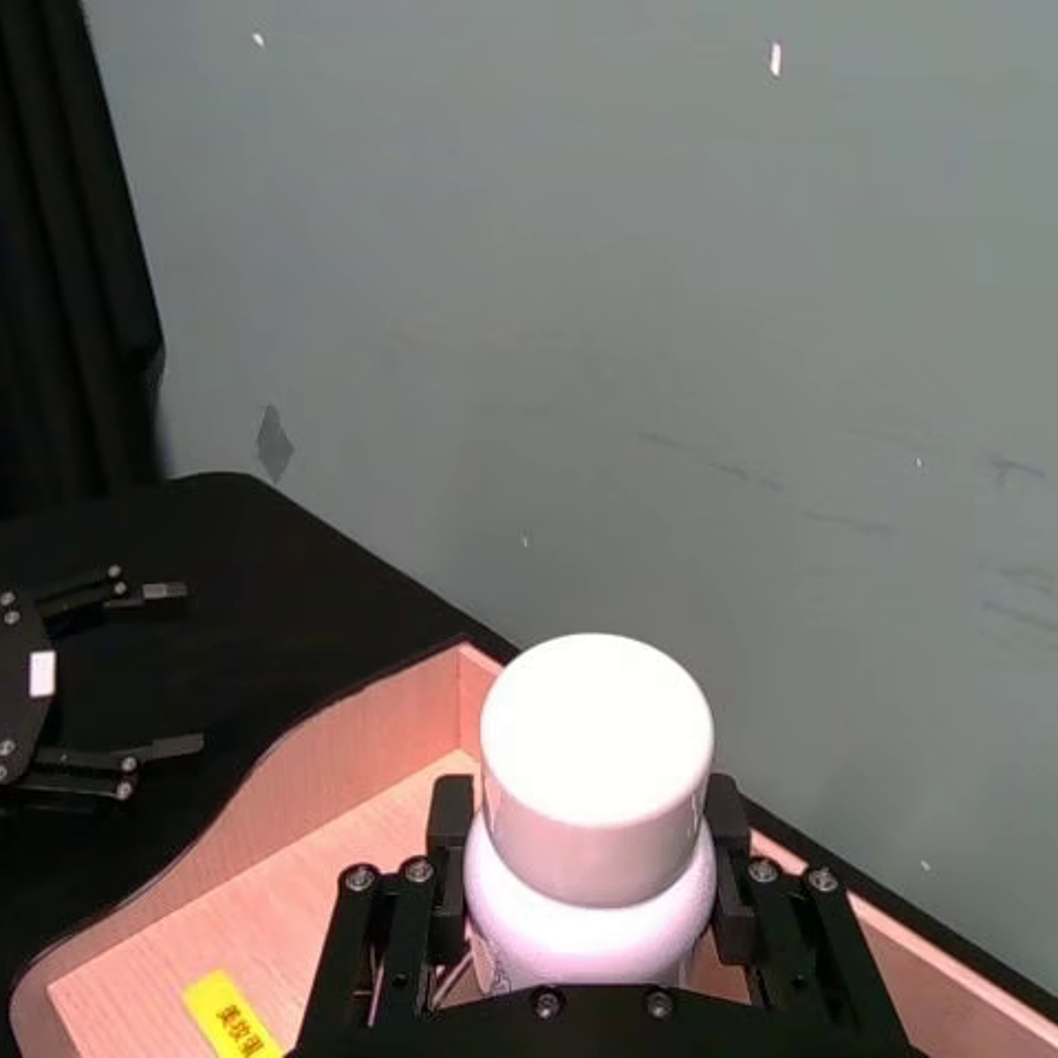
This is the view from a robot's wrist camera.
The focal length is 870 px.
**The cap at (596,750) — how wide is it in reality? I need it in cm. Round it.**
The cap at (596,750) measures 3 cm across.

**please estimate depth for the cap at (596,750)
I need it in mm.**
The cap at (596,750) is at a depth of 121 mm.

